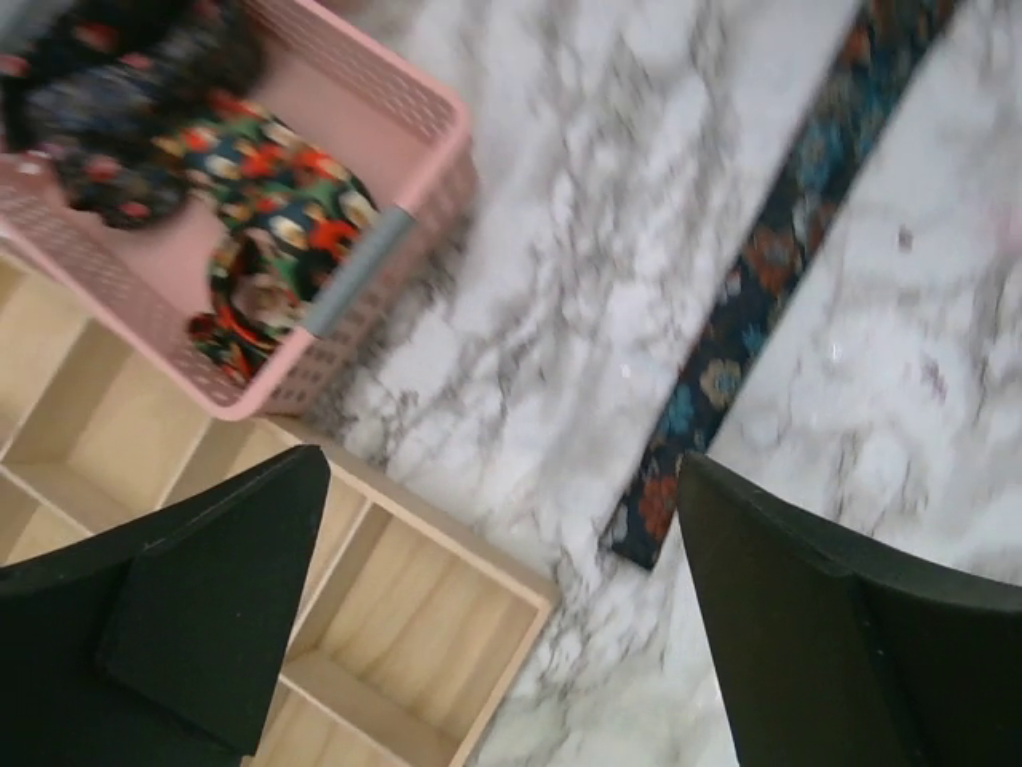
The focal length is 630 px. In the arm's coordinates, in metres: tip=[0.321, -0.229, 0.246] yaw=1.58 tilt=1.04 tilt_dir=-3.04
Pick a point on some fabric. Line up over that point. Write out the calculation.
Fabric: at (891, 35)
Where the gripper would land: (561, 483)
Gap right in the image: about 0.198 m
Gap up in the image: about 0.258 m
Image right, in the arm's axes = (cos(yaw), sin(yaw)) = (cos(1.58), sin(1.58)) = (-0.009, 1.000)
Image up, in the arm's axes = (-sin(yaw), cos(yaw)) = (-1.000, -0.009)
Move = gap right * image right + gap up * image up = 0.198 * (-0.009, 1.000) + 0.258 * (-1.000, -0.009) = (-0.260, 0.196) m
Target = tip + move = (0.321, -0.229) + (-0.260, 0.196) = (0.061, -0.033) m
Length of the move = sqrt((-0.260)^2 + 0.196^2) = 0.326 m
Already lined up (within 0.02 m)? 0.326 >= 0.02, so no
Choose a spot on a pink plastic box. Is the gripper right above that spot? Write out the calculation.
Pink plastic box: at (392, 123)
Where the gripper would land: (561, 483)
Gap right in the image: about -0.109 m
Gap up in the image: about 0.235 m
Image right, in the arm's axes = (cos(yaw), sin(yaw)) = (cos(1.58), sin(1.58)) = (-0.009, 1.000)
Image up, in the arm's axes = (-sin(yaw), cos(yaw)) = (-1.000, -0.009)
Move = gap right * image right + gap up * image up = -0.109 * (-0.009, 1.000) + 0.235 * (-1.000, -0.009) = (-0.234, -0.111) m
Target = tip + move = (0.321, -0.229) + (-0.234, -0.111) = (0.087, -0.340) m
Length of the move = sqrt((-0.234)^2 + (-0.111)^2) = 0.259 m
Lined up (within 0.02 m)? 0.259 >= 0.02, so no
